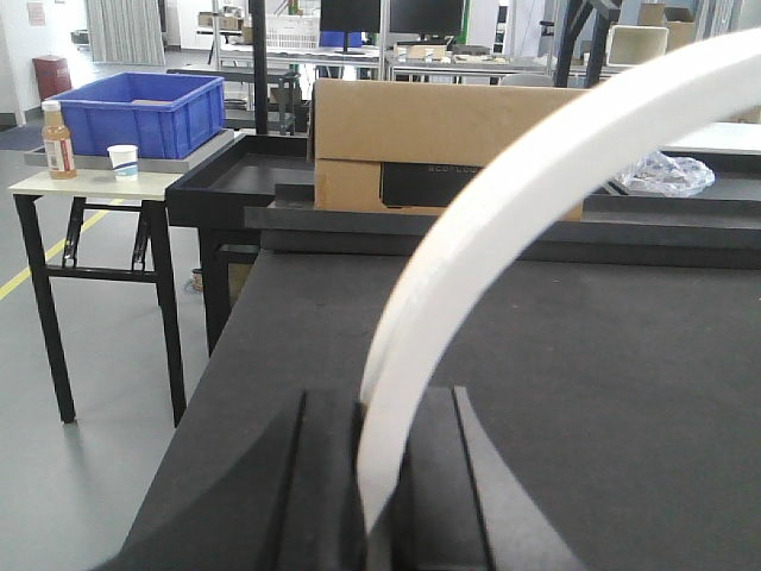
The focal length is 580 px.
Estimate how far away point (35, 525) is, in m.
1.329
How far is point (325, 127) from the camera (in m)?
0.950
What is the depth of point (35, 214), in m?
1.466
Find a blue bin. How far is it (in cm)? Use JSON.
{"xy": [101, 115], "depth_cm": 150.2}
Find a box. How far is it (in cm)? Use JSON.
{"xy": [402, 159], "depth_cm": 96.6}
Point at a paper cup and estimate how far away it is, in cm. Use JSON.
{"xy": [123, 155], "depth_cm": 144.3}
